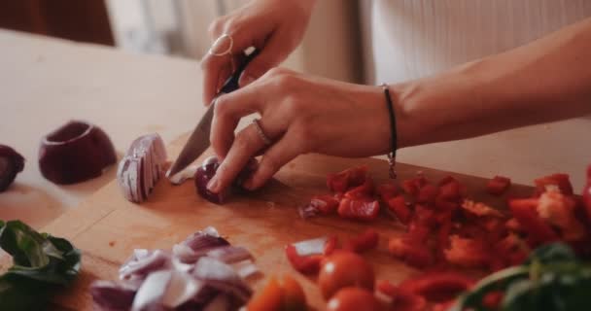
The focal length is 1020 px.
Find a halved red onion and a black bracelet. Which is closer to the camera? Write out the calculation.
Halved red onion: pixel (75, 153), depth ~ 103.0 cm
Black bracelet: pixel (392, 131), depth ~ 86.7 cm
Compare the depths: 86.7 < 103.0
Closer to the camera: black bracelet
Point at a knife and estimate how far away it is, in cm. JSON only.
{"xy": [205, 122], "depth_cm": 96.9}
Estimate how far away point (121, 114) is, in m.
1.198
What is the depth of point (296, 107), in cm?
87.1
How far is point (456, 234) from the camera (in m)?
0.839
